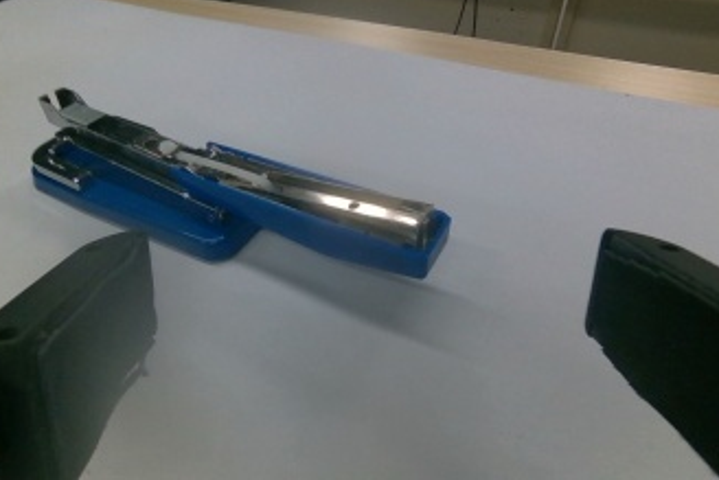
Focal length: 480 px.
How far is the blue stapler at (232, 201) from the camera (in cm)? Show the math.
True span ≈ 4.7 cm
Opposite edges: (214, 260), (248, 153)
Span in pixels = √((248 − 214)² + (260 − 153)²) = 112 px
Distance = focal length × true span ÷ span in pixels = 480 × 4.7 ÷ 112 = 20.1 cm
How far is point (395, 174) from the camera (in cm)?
24.0
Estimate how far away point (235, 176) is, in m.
0.193
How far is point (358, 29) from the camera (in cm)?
45.1
